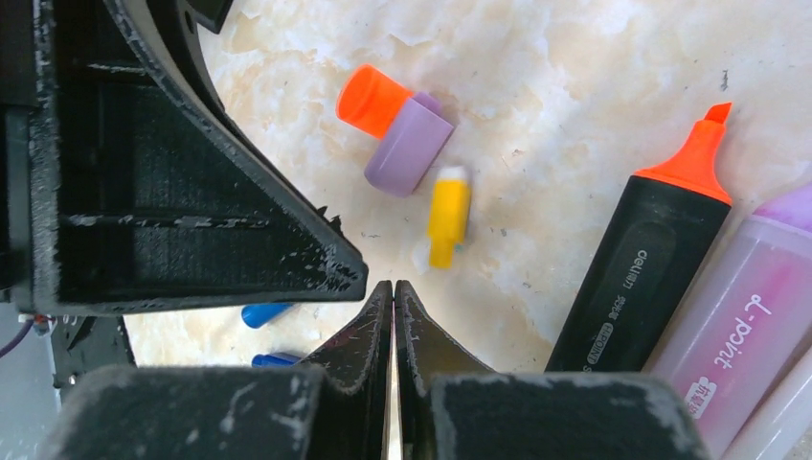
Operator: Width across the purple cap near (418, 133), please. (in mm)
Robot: 23 mm
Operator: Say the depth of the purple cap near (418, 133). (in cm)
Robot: 17.1 cm
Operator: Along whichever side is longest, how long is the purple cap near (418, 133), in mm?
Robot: 47 mm
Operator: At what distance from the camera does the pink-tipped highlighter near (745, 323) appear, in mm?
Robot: 107 mm
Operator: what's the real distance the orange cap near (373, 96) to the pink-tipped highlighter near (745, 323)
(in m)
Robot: 0.147 m
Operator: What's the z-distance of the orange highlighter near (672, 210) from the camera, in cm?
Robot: 11.8 cm
